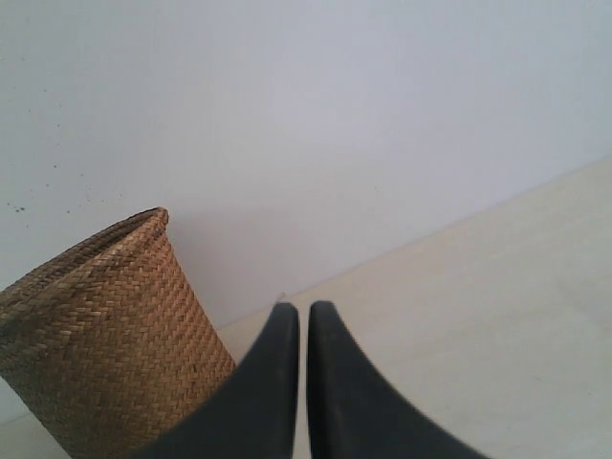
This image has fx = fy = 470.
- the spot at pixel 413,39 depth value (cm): 59.3
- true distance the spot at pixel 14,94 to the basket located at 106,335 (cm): 40.3
